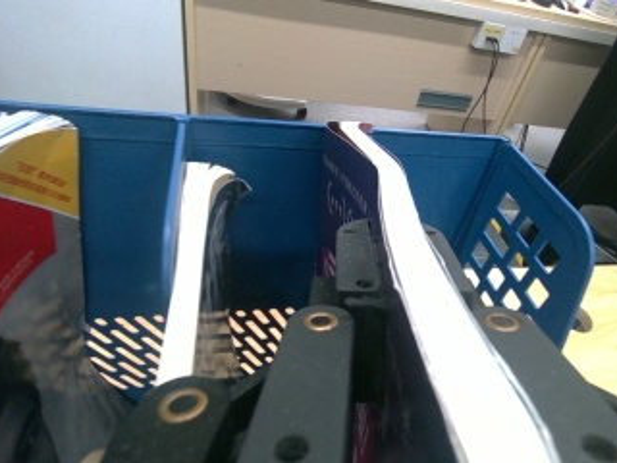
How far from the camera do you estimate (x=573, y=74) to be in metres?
1.497

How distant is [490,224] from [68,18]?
4.401ft

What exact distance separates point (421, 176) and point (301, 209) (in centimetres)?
6.8

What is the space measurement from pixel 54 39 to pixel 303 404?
146.4cm

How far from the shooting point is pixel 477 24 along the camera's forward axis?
1334 mm

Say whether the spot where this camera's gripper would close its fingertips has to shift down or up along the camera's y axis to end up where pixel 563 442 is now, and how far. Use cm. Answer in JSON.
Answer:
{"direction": "down", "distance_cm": 1.7}

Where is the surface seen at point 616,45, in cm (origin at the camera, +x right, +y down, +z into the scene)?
(93.1, -56.5, 118.2)

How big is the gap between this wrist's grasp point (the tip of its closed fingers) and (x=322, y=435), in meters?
0.066

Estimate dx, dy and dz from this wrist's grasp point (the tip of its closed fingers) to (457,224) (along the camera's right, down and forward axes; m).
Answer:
(0.074, -0.012, 0.141)

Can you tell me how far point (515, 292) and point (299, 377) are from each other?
0.187 metres

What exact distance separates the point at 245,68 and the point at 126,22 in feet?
1.157

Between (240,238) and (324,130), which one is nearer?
(324,130)

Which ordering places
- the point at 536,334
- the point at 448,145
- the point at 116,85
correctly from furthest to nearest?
the point at 116,85 → the point at 448,145 → the point at 536,334

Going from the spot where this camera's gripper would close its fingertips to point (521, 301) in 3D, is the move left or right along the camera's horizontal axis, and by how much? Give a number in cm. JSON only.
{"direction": "right", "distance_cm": 9.1}

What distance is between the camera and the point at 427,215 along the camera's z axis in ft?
0.802

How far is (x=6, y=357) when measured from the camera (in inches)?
7.14

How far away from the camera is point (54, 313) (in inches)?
8.53

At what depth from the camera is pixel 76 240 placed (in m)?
0.207

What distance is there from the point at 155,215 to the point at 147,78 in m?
1.266

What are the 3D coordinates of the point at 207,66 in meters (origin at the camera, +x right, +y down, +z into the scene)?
(-0.318, -0.524, 1.357)

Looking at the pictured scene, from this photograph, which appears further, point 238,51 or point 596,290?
point 238,51

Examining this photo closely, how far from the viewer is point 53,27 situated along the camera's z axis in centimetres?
119.7

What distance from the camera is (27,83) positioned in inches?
51.02

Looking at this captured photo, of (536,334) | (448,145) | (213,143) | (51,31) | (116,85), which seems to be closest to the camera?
(536,334)

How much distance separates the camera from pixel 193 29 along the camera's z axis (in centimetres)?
127.6

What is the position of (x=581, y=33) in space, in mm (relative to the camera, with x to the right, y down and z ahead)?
(965, -701, 1391)

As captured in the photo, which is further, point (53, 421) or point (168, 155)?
point (53, 421)
